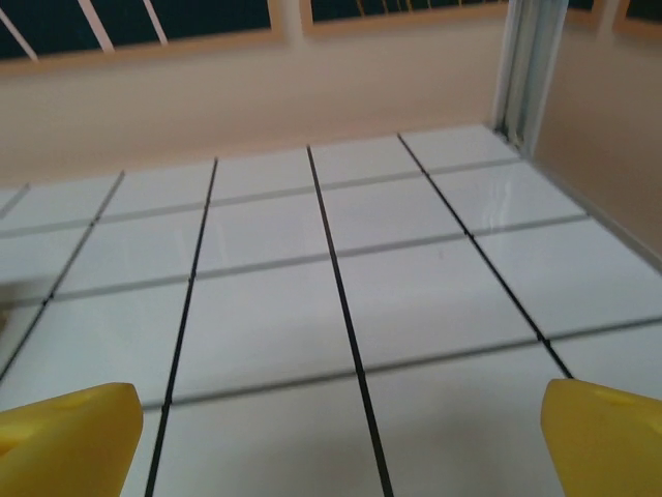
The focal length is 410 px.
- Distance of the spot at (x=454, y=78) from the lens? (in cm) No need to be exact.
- 46 cm
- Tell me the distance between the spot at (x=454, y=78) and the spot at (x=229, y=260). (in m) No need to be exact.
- 0.34 m
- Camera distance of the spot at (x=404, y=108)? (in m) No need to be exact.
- 0.47 m
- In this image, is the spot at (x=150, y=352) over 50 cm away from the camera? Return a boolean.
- false
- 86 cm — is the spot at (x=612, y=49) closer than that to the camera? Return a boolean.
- true
